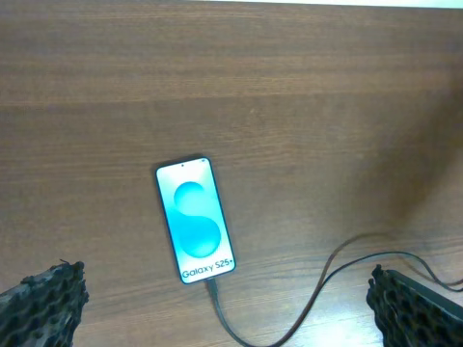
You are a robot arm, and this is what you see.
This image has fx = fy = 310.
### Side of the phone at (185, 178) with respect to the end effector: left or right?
left

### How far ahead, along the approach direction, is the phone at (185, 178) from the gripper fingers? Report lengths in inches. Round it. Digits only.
12

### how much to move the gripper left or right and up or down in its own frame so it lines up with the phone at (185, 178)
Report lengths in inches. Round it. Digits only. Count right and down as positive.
[-3, 5]

